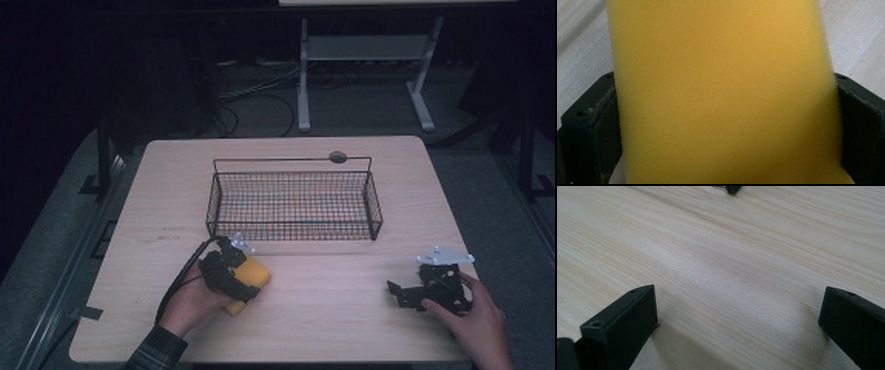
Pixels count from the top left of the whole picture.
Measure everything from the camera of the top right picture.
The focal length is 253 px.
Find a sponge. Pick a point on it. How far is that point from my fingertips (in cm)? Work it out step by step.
Where the fingertips would meet: pixel (721, 84), depth ≈ 11.4 cm
Sponge: pixel (721, 85), depth ≈ 7.7 cm
Forward = object depth - fingertip depth = 7.7 - 11.4 = -3.7 cm
Right of the fingertips ≈ -0.3 cm
Down from the fingertips ≈ -0.2 cm
Straight-line distance = √(forward² + right² + down²) = √((-3.7)² + (-0.3)² + (-0.2)²) = 3.7 cm
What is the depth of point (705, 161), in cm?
7.5
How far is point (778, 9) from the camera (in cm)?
8.1
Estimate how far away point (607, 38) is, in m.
0.12
